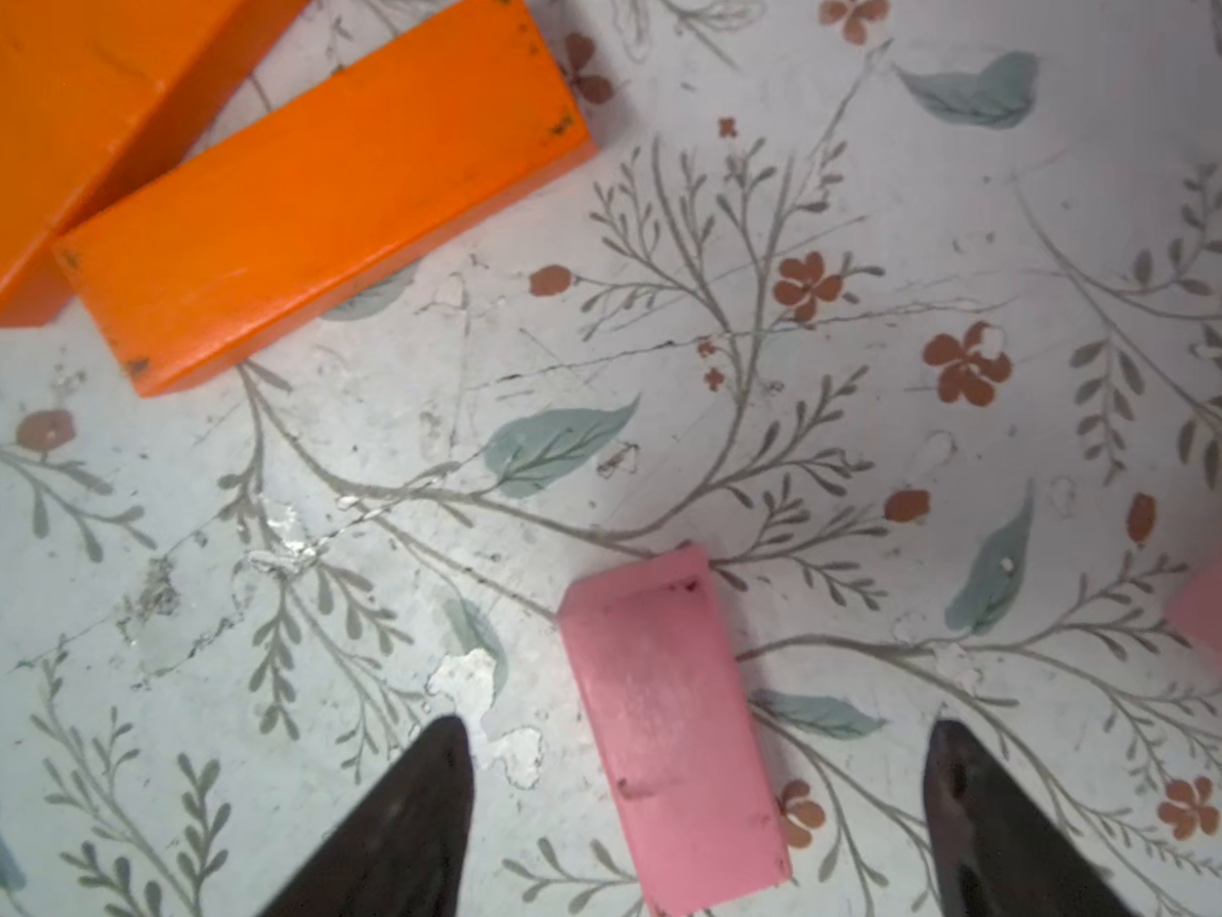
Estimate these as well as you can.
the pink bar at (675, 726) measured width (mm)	29
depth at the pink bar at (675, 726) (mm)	128
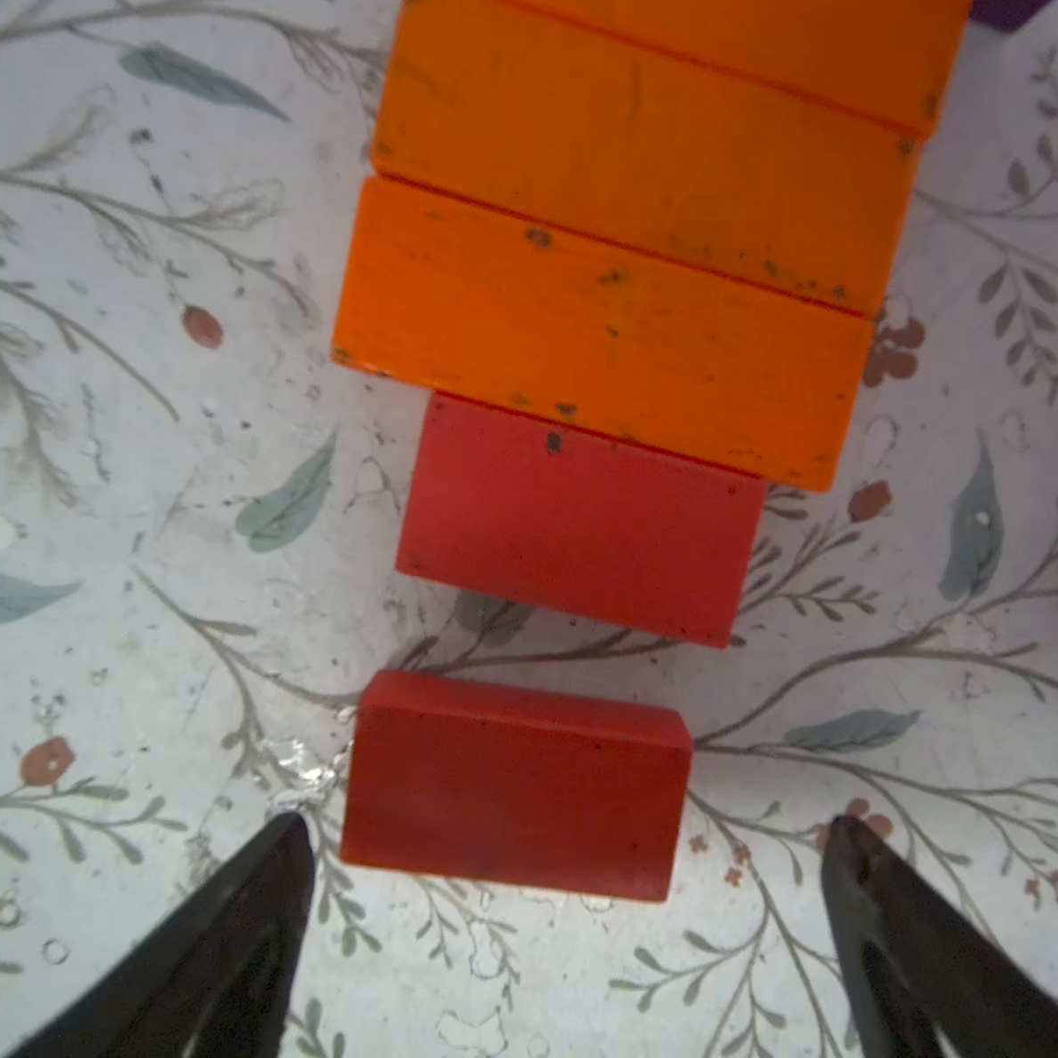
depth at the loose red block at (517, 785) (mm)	107
